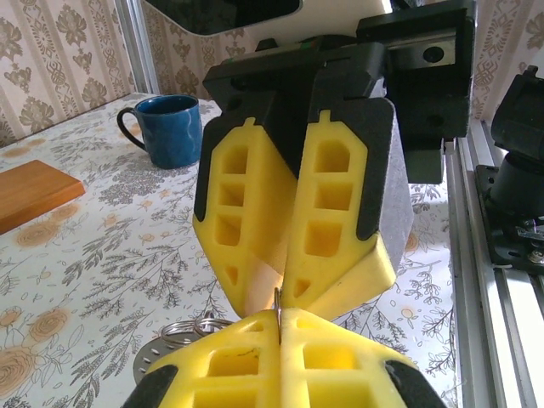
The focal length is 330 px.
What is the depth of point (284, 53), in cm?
12.0
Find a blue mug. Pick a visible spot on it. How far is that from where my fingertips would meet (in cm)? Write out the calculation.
Where the fingertips would meet: at (281, 325), depth ≈ 9.4 cm
Blue mug: at (171, 127), depth ≈ 44.5 cm
Forward = object depth - fingertip depth = 44.5 - 9.4 = 35.1 cm
Right of the fingertips ≈ -14.1 cm
Down from the fingertips ≈ -13.8 cm
Straight-line distance = √(forward² + right² + down²) = √(35.1² + (-14.1)² + (-13.8)²) = 40.3 cm
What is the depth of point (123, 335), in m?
0.264
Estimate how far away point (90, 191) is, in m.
0.443
